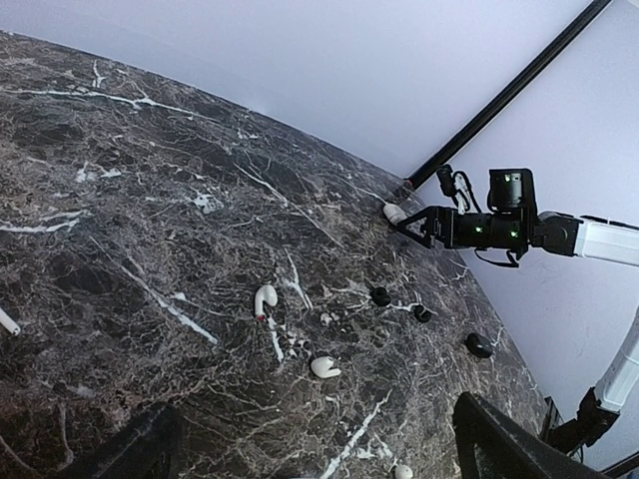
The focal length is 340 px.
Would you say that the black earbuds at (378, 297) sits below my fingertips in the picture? no
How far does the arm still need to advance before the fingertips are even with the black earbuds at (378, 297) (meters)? 0.270 m
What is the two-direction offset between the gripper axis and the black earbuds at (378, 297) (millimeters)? right by 75 mm, then down by 133 mm
